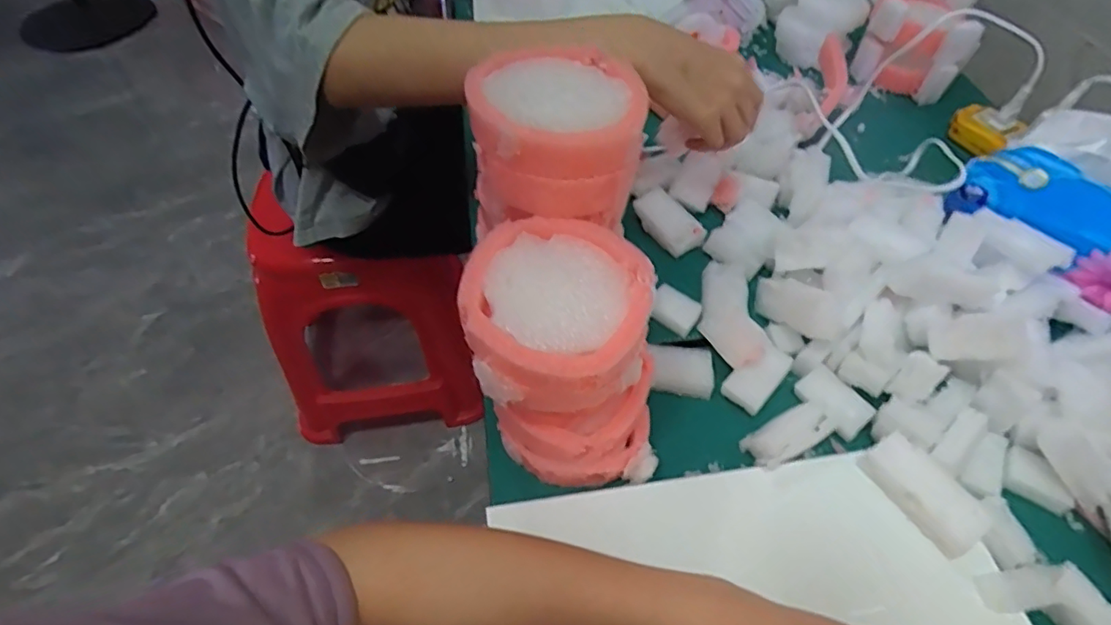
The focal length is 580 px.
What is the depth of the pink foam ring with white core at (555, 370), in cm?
32.3
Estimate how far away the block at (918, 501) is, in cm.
36.3
